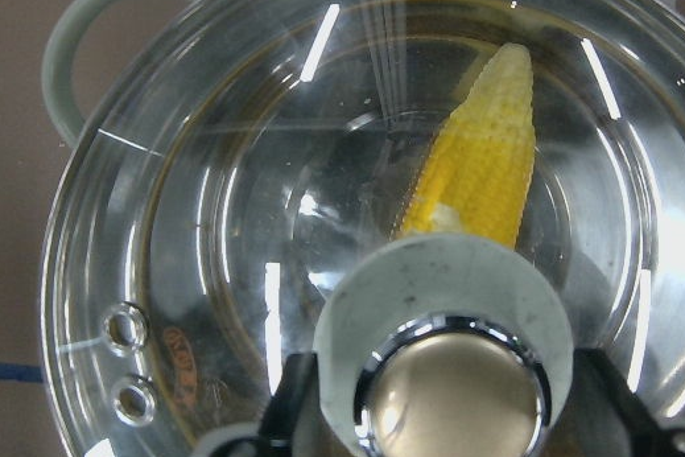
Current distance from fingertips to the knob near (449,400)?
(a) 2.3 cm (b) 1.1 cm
a
